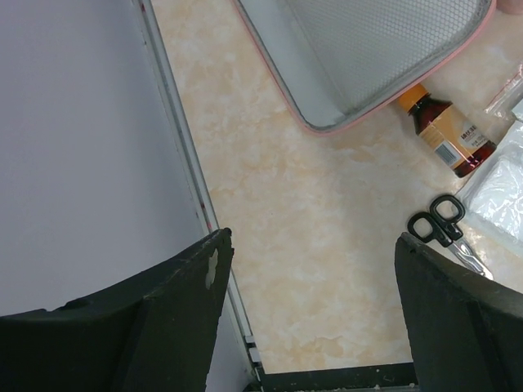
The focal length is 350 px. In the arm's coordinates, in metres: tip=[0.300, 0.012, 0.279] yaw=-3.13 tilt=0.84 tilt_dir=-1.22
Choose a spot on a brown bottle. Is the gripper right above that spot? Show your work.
Brown bottle: at (463, 149)
Where the gripper would land: (391, 193)
Error right in the image ≈ 0.071 m
Error up in the image ≈ 0.046 m
Image right, in the arm's axes = (cos(yaw), sin(yaw)) = (cos(-3.13), sin(-3.13)) = (-1.000, -0.012)
Image up, in the arm's axes = (-sin(yaw), cos(yaw)) = (0.012, -1.000)
Move = error right × image right + error up × image up = 0.071 × (-1.000, -0.012) + 0.046 × (0.012, -1.000) = (-0.070, -0.047) m
New position = tip + move = (0.300, 0.012) + (-0.070, -0.047) = (0.230, -0.035) m
Length of the move = √((-0.070)² + (-0.047)²) = 0.084 m
Lined up (within 0.02 m)? 0.084 ≥ 0.02, so no
